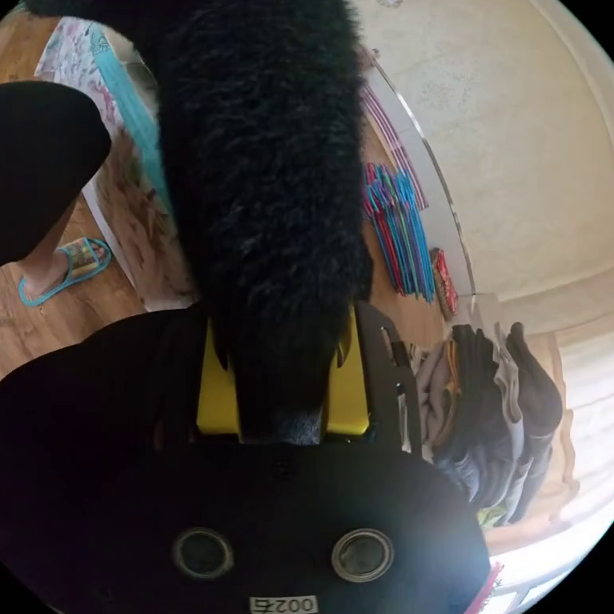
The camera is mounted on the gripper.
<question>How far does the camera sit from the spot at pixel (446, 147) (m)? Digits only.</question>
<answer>1.34</answer>
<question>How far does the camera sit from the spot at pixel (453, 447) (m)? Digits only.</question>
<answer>0.26</answer>
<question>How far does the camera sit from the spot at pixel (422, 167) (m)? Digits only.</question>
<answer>1.53</answer>
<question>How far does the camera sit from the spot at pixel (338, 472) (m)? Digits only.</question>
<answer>0.05</answer>
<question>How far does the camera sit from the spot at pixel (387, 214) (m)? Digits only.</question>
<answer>0.56</answer>
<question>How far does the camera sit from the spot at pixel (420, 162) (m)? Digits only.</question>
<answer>1.50</answer>
